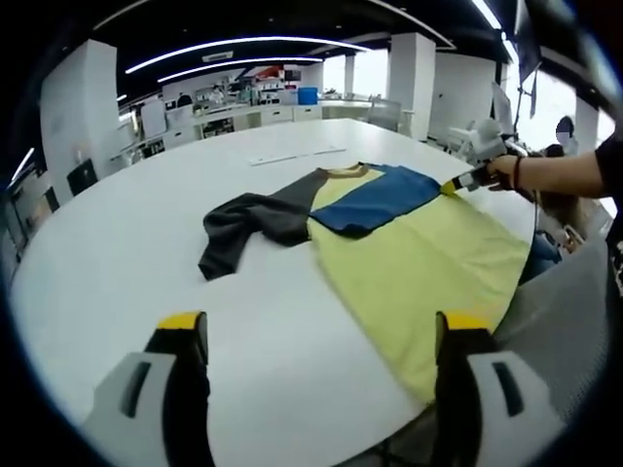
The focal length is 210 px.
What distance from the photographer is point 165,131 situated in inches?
62.13

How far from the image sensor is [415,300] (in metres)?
0.200

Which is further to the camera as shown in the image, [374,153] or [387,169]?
[374,153]

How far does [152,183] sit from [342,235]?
60.0 centimetres

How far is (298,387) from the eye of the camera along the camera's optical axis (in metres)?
0.132

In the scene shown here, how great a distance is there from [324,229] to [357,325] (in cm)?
14.6

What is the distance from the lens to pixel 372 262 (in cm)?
24.5

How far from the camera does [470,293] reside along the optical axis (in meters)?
0.197

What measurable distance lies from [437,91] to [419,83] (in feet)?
3.128

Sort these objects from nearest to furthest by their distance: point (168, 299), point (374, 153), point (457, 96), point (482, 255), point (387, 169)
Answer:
point (168, 299) < point (482, 255) < point (387, 169) < point (374, 153) < point (457, 96)

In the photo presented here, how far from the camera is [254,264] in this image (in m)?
0.244

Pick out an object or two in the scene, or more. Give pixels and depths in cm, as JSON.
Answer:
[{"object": "garment", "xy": [419, 253], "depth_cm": 25.5}, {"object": "blue sleeve", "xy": [375, 199], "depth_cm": 35.7}, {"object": "collar", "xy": [348, 172], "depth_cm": 45.2}, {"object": "dark grey sleeve", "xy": [248, 229], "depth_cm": 27.9}, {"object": "thin pale strip", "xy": [292, 154], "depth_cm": 57.2}]

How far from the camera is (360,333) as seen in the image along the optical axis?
175 mm

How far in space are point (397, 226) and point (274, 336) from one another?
0.766ft

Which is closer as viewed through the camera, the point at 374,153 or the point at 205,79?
the point at 374,153

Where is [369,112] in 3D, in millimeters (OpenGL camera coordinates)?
(727, 1717, -2601)

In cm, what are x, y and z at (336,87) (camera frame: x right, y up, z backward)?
(53.9, 463.6, -551.5)

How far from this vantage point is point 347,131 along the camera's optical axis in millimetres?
856
